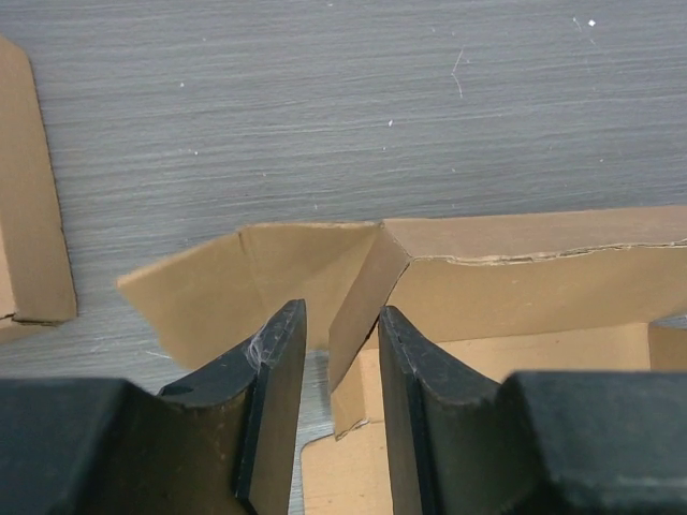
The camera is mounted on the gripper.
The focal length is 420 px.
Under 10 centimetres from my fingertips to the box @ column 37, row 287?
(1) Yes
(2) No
2
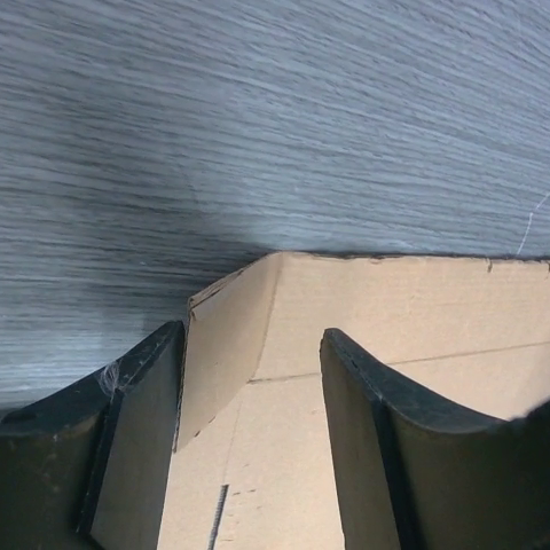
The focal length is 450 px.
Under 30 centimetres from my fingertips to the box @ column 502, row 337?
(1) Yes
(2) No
1
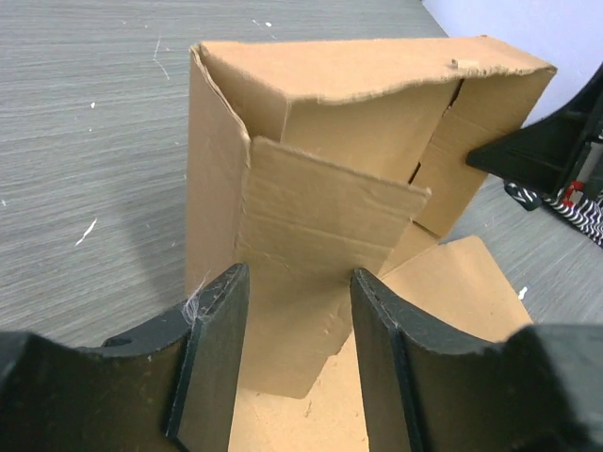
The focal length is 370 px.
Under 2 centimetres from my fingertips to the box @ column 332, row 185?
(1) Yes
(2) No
2
